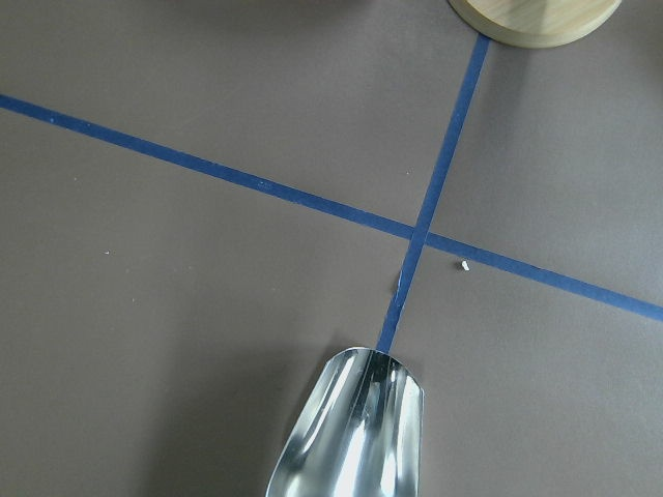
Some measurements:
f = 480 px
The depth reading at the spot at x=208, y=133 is 357 mm.
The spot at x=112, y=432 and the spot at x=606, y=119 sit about 430 mm from each other.
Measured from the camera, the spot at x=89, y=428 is 349 mm away.
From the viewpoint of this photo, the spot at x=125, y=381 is 350 mm away.
